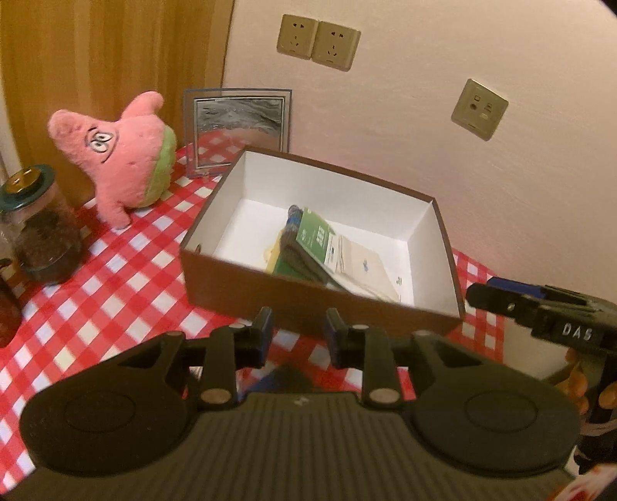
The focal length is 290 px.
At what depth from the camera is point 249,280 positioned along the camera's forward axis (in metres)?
0.30

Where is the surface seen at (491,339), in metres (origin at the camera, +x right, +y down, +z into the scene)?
(0.347, 0.173, 0.421)

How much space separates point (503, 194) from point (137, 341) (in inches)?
26.12

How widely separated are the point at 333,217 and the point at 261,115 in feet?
0.83

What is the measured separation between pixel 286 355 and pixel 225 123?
42.9 cm

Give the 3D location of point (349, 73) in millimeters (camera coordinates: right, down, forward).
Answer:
(93, -332, 481)

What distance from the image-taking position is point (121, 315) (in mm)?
328

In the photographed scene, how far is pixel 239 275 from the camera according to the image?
0.29 metres

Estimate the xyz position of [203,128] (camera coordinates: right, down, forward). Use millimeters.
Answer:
(-186, -222, 495)

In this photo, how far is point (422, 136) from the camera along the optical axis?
0.49 meters

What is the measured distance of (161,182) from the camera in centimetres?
44.3

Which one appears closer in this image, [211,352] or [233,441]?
[233,441]

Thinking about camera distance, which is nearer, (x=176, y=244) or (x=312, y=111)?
(x=176, y=244)

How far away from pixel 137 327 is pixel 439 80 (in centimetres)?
61.5

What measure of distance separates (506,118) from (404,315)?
0.40 meters

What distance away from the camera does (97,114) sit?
0.36 metres

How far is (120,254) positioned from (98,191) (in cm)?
11.0

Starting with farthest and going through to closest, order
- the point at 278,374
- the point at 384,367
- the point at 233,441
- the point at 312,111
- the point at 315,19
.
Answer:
1. the point at 312,111
2. the point at 315,19
3. the point at 278,374
4. the point at 384,367
5. the point at 233,441

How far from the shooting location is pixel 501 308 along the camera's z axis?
0.532 ft

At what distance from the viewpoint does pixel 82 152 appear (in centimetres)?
32.9

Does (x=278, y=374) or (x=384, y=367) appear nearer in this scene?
(x=384, y=367)

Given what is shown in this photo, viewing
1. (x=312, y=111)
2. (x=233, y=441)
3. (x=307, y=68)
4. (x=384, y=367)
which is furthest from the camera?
(x=312, y=111)

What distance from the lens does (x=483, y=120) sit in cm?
40.4
